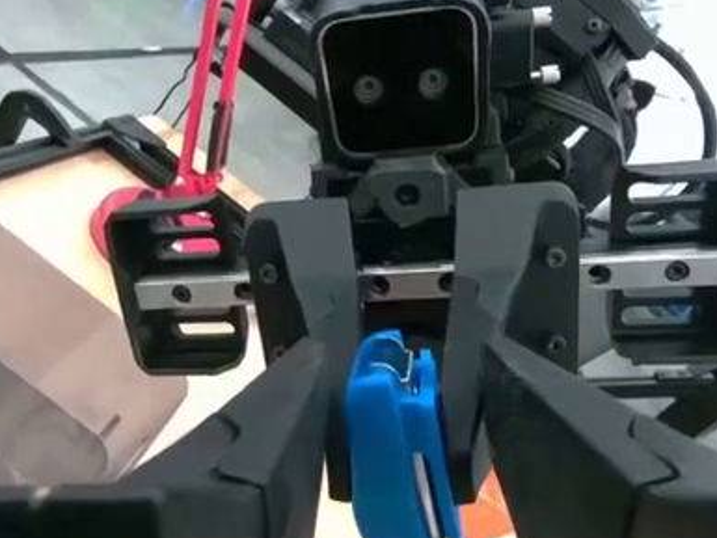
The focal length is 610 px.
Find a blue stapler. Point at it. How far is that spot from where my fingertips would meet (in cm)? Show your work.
Where the fingertips would meet: at (401, 356), depth ≈ 11.0 cm
Blue stapler: at (378, 507), depth ≈ 10.0 cm
Forward = object depth - fingertip depth = 10.0 - 11.0 = -1.0 cm
Right of the fingertips ≈ -0.5 cm
Down from the fingertips ≈ 2.4 cm
Straight-line distance = √(forward² + right² + down²) = √((-1.0)² + (-0.5)² + 2.4²) = 2.6 cm
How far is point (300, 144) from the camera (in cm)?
347.2
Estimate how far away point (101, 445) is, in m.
0.390
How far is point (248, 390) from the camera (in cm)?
8.2
